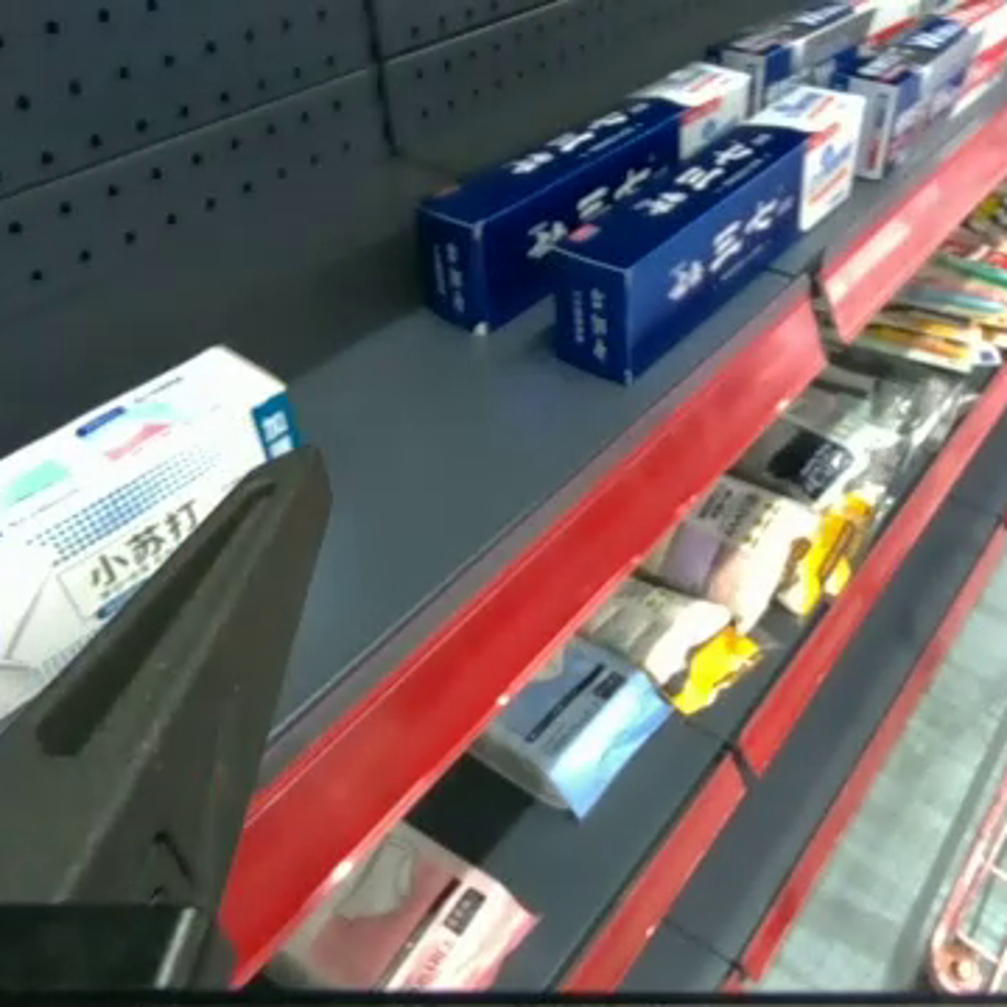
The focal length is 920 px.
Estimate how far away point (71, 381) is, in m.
0.421
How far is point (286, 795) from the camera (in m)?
0.262
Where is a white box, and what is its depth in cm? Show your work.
Pixel: (812, 110)
Opposite edges: (796, 87), (846, 194)
Apparent size = sqrt((846 - 796)**2 + (194 - 87)**2) = 118 px
Real size ~ 6.2 cm
Depth = focal length * real size / apparent size = 920 * 6.2 / 118 = 48.3 cm
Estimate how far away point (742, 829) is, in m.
1.115
